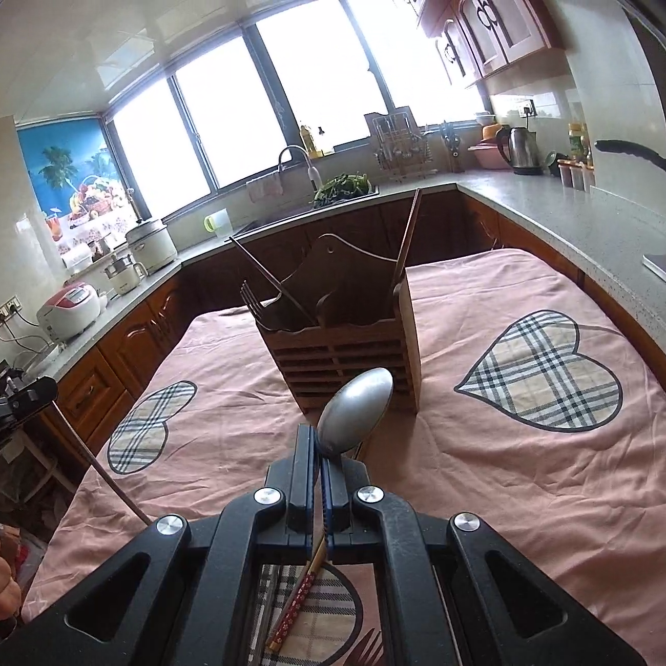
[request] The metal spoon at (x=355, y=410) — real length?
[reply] 3.6 cm.
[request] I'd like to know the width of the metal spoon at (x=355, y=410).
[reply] 1.8 cm.
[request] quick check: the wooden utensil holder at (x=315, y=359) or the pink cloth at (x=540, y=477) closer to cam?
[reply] The pink cloth.
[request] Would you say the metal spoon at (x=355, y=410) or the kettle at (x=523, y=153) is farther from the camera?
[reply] The kettle.
